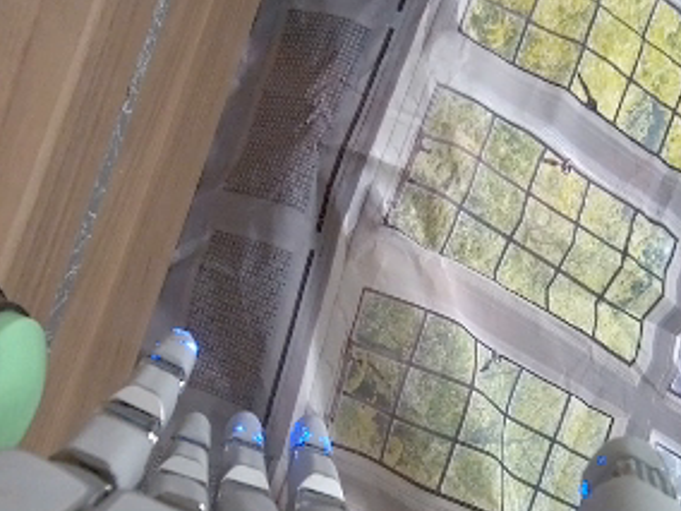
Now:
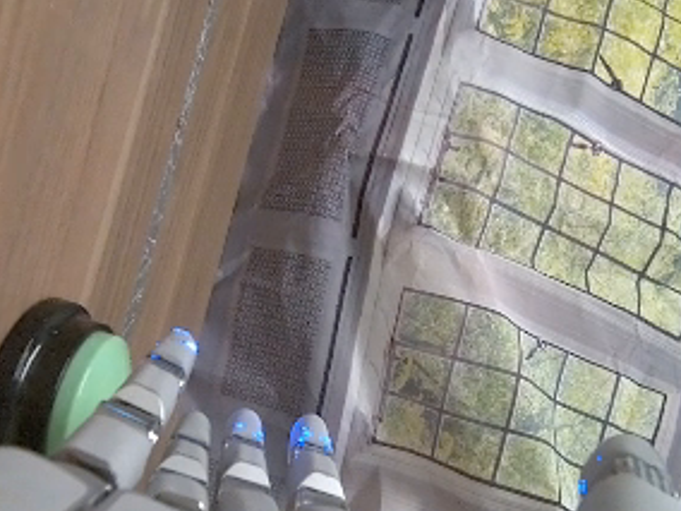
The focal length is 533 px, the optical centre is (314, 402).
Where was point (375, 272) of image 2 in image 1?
[337, 268]
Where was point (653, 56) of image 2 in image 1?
[629, 80]
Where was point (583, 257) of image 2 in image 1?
[545, 274]
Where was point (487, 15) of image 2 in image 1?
[470, 18]
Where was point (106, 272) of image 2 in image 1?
[30, 246]
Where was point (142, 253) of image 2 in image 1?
[79, 227]
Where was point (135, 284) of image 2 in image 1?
[68, 260]
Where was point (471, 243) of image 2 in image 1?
[435, 249]
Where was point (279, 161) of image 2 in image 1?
[247, 144]
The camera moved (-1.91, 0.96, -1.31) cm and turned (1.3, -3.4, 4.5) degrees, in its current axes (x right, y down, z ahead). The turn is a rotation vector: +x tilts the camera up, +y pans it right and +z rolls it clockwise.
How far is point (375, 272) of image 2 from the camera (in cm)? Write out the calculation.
Match in image 1: (337, 268)
Lens distortion: small, but non-square pixels can throw off triangulation
Depth ≈ 59.0 cm
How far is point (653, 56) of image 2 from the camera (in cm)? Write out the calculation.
Match in image 1: (629, 80)
Lens distortion: small, but non-square pixels can throw off triangulation
Depth ≈ 62.5 cm
